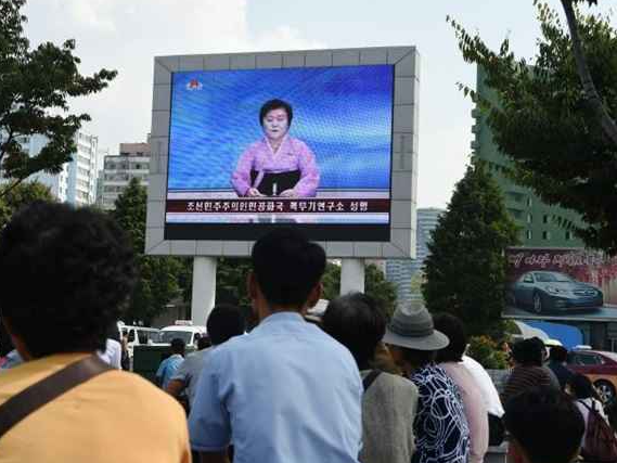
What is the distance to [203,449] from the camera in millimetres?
2603

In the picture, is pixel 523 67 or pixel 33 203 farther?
pixel 523 67

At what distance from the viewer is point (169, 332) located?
81.2 ft

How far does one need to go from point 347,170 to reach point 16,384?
2245 centimetres

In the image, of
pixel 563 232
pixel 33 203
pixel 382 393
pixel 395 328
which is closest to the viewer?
pixel 33 203

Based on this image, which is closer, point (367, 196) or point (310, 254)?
point (310, 254)

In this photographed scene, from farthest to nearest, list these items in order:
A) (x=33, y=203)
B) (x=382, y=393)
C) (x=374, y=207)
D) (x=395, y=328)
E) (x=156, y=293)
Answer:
(x=156, y=293)
(x=374, y=207)
(x=395, y=328)
(x=382, y=393)
(x=33, y=203)

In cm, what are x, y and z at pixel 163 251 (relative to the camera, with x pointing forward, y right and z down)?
(2569, -396, 53)

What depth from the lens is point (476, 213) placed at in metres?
49.1

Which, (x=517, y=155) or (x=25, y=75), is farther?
(x=25, y=75)

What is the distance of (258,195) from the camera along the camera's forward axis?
2428 cm

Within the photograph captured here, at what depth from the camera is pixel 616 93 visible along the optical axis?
12.3m

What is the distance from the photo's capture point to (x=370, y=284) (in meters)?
75.3

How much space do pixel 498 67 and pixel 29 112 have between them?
475 inches

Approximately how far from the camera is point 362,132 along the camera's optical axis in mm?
24140

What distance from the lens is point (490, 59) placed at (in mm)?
11554

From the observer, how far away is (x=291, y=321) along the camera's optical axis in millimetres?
2664

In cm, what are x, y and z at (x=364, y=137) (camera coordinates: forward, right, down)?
(2410, 143, -240)

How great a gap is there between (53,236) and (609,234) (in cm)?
1213

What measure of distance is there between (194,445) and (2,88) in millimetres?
18859

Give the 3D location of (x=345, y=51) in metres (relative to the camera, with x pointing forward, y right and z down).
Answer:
(24.86, 0.97, -4.73)

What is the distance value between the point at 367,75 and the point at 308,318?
2033 cm

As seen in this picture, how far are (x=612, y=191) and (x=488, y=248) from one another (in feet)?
119
